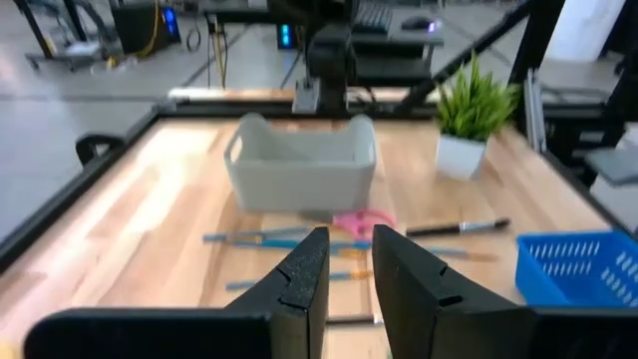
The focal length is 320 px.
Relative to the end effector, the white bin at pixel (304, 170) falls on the left.
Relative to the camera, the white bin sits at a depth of forty centimetres.
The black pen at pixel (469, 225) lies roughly thirty-four centimetres from the fingertips.
